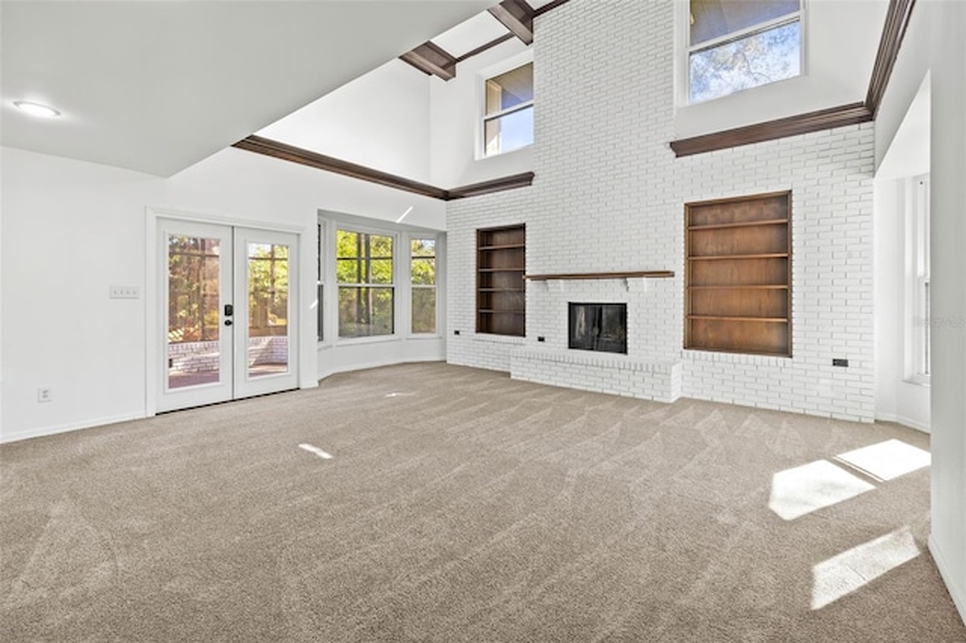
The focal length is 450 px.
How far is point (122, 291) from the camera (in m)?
4.242
